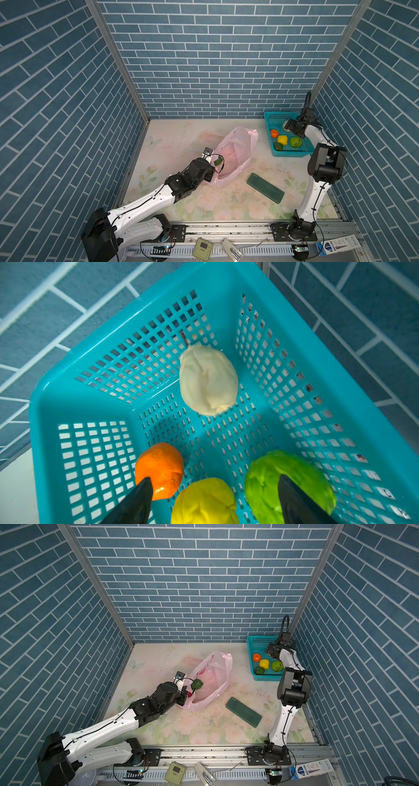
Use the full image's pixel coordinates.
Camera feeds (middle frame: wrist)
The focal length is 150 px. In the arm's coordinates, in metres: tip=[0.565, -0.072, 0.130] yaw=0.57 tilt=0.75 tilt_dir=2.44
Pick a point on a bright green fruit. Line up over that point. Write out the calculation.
Bright green fruit: at (263, 480)
Where the gripper would land: (233, 459)
Offset right in the picture ~ 0.034 m
Offset up in the picture ~ -0.009 m
Picture right, in the arm's axes = (cos(yaw), sin(yaw)) = (cos(0.57), sin(0.57)) = (0.842, 0.540)
Picture up, in the arm's axes = (-sin(yaw), cos(yaw)) = (-0.540, 0.842)
Move = offset right * picture right + offset up * picture up = 0.034 * (0.842, 0.540) + (-0.009) * (-0.540, 0.842) = (0.033, 0.011) m
New position = tip + move = (0.565, -0.072) + (0.033, 0.011) = (0.598, -0.061) m
Distance to move = sqrt(0.033**2 + 0.011**2) = 0.035 m
Lined up before moving (within 0.02 m)? 0.035 >= 0.02, so no
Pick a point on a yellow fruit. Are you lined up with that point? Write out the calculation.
Yellow fruit: at (204, 499)
Where the gripper would land: (233, 459)
Offset right in the picture ~ -0.019 m
Offset up in the picture ~ -0.027 m
Picture right, in the arm's axes = (cos(yaw), sin(yaw)) = (cos(0.57), sin(0.57)) = (0.842, 0.540)
Picture up, in the arm's axes = (-sin(yaw), cos(yaw)) = (-0.540, 0.842)
Move = offset right * picture right + offset up * picture up = -0.019 * (0.842, 0.540) + (-0.027) * (-0.540, 0.842) = (-0.001, -0.033) m
New position = tip + move = (0.565, -0.072) + (-0.001, -0.033) = (0.564, -0.105) m
Distance to move = sqrt((-0.001)**2 + (-0.033)**2) = 0.033 m
Lined up (within 0.02 m)? 0.033 >= 0.02, so no
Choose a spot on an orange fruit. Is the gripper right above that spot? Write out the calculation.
Orange fruit: at (161, 468)
Where the gripper would land: (233, 459)
Offset right in the picture ~ -0.078 m
Offset up in the picture ~ -0.007 m
Picture right, in the arm's axes = (cos(yaw), sin(yaw)) = (cos(0.57), sin(0.57)) = (0.842, 0.540)
Picture up, in the arm's axes = (-sin(yaw), cos(yaw)) = (-0.540, 0.842)
Move = offset right * picture right + offset up * picture up = -0.078 * (0.842, 0.540) + (-0.007) * (-0.540, 0.842) = (-0.062, -0.048) m
New position = tip + move = (0.565, -0.072) + (-0.062, -0.048) = (0.503, -0.120) m
Distance to move = sqrt((-0.062)**2 + (-0.048)**2) = 0.078 m
Lined up (within 0.02 m)? 0.078 >= 0.02, so no
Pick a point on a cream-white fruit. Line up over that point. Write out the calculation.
Cream-white fruit: at (207, 379)
Where the gripper would land: (233, 459)
Offset right in the picture ~ -0.018 m
Offset up in the picture ~ 0.084 m
Picture right, in the arm's axes = (cos(yaw), sin(yaw)) = (cos(0.57), sin(0.57)) = (0.842, 0.540)
Picture up, in the arm's axes = (-sin(yaw), cos(yaw)) = (-0.540, 0.842)
Move = offset right * picture right + offset up * picture up = -0.018 * (0.842, 0.540) + 0.084 * (-0.540, 0.842) = (-0.061, 0.061) m
New position = tip + move = (0.565, -0.072) + (-0.061, 0.061) = (0.504, -0.011) m
Distance to move = sqrt((-0.061)**2 + 0.061**2) = 0.086 m
Lined up before moving (within 0.02 m)? 0.086 >= 0.02, so no
